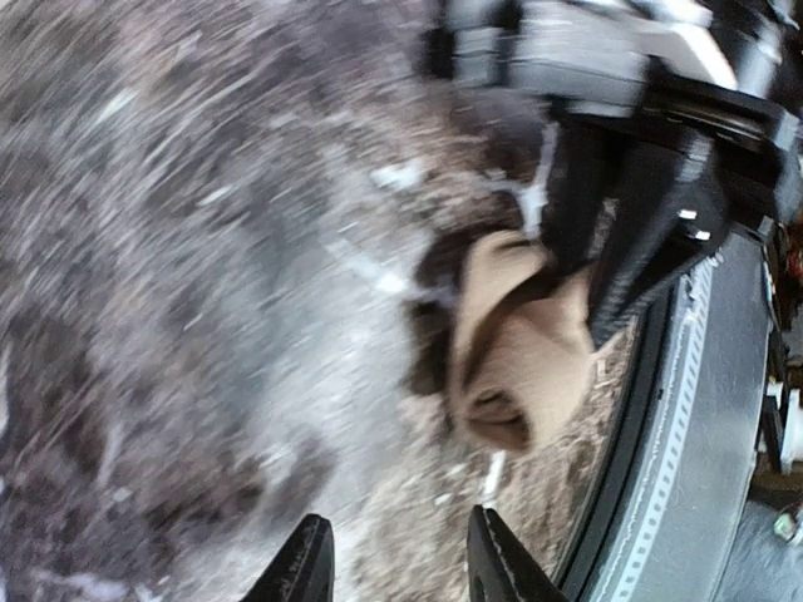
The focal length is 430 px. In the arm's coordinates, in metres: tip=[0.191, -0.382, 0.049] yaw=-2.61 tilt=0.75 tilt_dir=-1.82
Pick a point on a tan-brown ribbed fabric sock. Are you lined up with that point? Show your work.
Tan-brown ribbed fabric sock: at (522, 354)
Where the gripper would land if lowered straight down: (335, 489)
Offset right in the picture: about 0.056 m
Offset up in the picture: about 0.040 m
Picture right, in the arm's axes = (cos(yaw), sin(yaw)) = (cos(-2.61), sin(-2.61)) = (-0.862, -0.507)
Picture up, in the arm's axes = (-sin(yaw), cos(yaw)) = (0.507, -0.862)
Move = offset right * picture right + offset up * picture up = 0.056 * (-0.862, -0.507) + 0.040 * (0.507, -0.862) = (-0.028, -0.063) m
Target = tip + move = (0.191, -0.382) + (-0.028, -0.063) = (0.163, -0.445) m
Length of the move = sqrt((-0.028)^2 + (-0.063)^2) = 0.069 m
Lined up (within 0.02 m)? 0.069 >= 0.02, so no
